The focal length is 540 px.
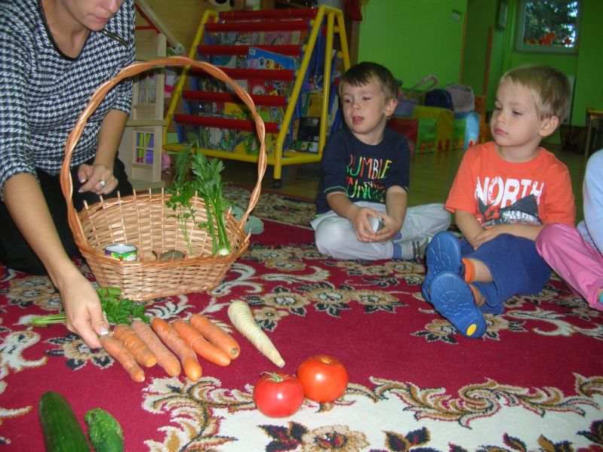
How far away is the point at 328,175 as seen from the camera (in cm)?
159

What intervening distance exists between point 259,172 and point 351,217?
359mm

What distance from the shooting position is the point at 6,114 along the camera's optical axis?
95 centimetres

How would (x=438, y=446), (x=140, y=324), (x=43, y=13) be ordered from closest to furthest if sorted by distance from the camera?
(x=438, y=446), (x=140, y=324), (x=43, y=13)

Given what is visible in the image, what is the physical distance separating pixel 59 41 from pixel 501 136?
102 cm

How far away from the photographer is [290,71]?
2.68 metres

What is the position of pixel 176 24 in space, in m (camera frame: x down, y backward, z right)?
(-1.18, -3.14, -0.73)

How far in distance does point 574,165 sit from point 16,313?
4.62 meters

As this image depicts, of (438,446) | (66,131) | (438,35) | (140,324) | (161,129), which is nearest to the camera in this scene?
(438,446)

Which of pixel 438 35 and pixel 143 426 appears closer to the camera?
pixel 143 426

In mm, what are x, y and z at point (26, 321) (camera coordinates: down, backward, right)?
(178, -1006, -514)

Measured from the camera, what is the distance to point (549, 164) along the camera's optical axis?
4.24 feet

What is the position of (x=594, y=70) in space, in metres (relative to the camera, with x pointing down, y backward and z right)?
(-2.05, -7.09, 3.86)

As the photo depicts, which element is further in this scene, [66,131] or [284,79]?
[284,79]

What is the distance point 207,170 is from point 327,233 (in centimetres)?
44

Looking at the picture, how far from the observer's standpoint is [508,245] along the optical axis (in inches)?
46.5

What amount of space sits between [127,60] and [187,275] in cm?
62

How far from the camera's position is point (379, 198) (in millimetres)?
1645

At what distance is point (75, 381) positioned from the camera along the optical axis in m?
0.81

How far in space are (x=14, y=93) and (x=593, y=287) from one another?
1.21 m

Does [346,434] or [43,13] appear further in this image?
[43,13]

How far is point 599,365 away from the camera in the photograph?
0.95 m

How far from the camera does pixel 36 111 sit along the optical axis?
1201mm
